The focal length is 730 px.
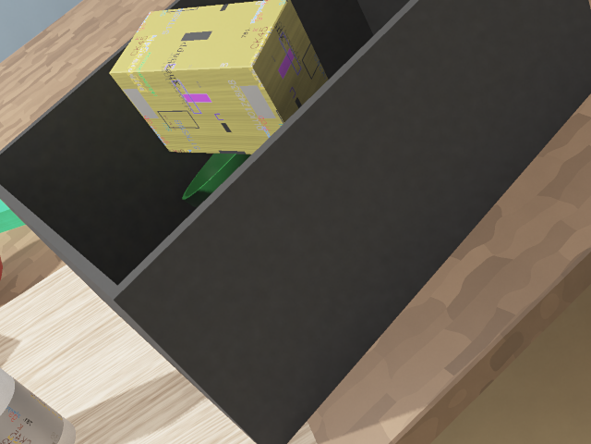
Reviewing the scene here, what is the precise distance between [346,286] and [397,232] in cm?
4.9

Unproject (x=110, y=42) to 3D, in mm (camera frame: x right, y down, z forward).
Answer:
(-287, -279, 1129)

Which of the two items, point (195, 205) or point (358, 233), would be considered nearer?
point (358, 233)

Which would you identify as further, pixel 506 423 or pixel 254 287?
pixel 506 423

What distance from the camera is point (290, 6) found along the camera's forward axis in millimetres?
451

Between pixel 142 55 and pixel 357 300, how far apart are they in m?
0.212

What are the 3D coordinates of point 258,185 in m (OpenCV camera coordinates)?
(-0.020, -0.020, 0.390)

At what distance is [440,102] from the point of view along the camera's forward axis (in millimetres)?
457

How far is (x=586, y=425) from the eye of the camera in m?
1.004

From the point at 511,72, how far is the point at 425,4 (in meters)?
0.099

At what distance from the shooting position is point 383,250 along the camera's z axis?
1.527 feet

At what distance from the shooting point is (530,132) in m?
0.523

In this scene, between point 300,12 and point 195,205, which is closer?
point 195,205

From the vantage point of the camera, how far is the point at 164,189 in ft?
2.125

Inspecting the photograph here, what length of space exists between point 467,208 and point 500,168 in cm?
3.9

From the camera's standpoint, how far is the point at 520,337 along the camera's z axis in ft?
1.496

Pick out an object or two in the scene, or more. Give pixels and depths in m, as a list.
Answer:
- box (220, 74): 0.438 m

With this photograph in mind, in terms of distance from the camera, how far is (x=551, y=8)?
497mm
